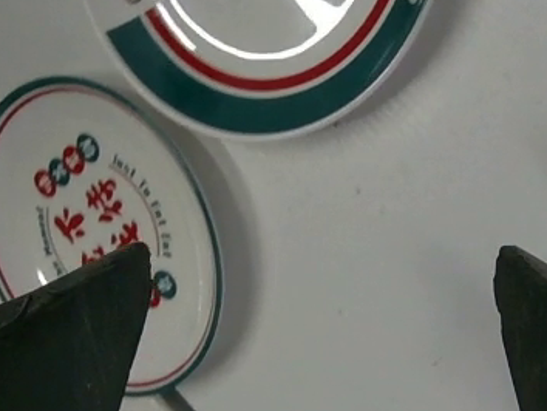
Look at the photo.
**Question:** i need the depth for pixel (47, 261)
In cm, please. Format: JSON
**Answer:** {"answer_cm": 42.9}

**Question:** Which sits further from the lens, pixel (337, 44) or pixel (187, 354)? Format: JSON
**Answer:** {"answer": "pixel (187, 354)"}

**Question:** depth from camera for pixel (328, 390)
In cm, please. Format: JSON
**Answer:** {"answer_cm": 33.9}

